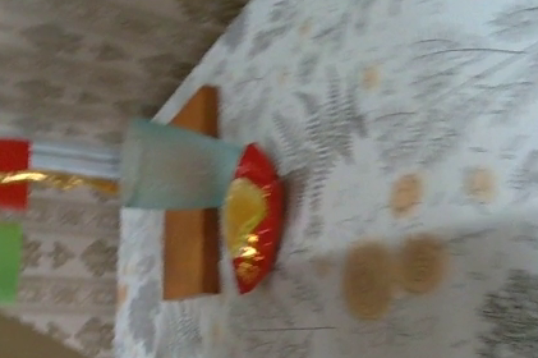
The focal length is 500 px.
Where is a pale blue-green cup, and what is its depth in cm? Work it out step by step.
Position in the image: (174, 169)
Opposite edges: (169, 209), (186, 130)
Size in the image = sqrt((186 - 169)^2 + (209 - 130)^2) = 81 px
True size: about 6.7 cm
Distance from the camera = focal length * true size / size in the image = 500 * 6.7 / 81 = 41.4 cm
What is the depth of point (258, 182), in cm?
38.5
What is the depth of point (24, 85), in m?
0.679
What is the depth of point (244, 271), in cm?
38.6
